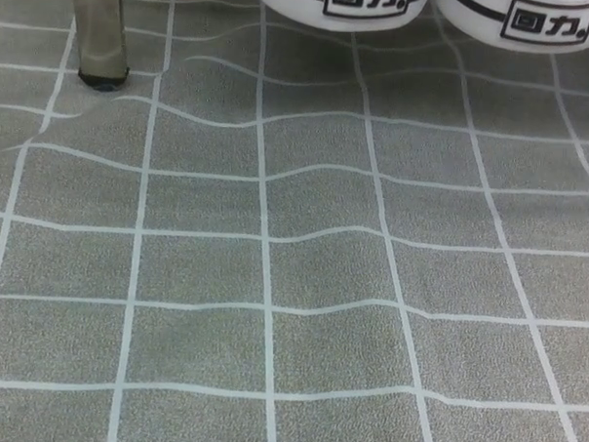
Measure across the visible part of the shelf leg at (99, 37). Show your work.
Actual size ≈ 2.3 cm
Endpoints: (76, 39), (125, 35)
Size in the image = √((125 - 76)² + (39 - 35)²) = 49 px
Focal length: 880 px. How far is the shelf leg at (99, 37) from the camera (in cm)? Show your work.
Distance = focal length × actual size / size in the image = 880 × 2.3 / 49 = 41.3 cm
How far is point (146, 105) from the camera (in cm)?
41.7
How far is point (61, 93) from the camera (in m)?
0.434
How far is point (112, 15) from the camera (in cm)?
41.1
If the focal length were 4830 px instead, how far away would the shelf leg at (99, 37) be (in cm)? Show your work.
Distance = focal length × actual size / size in the image = 4830 × 2.3 / 49 = 226.7 cm
